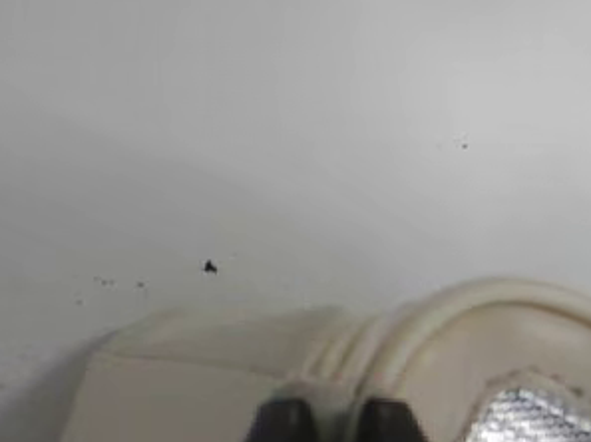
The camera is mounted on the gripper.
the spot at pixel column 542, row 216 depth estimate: 31.2 centimetres
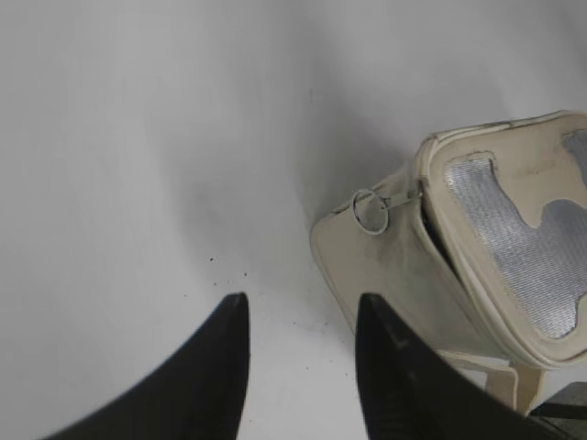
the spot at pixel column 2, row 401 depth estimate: 25.1 centimetres
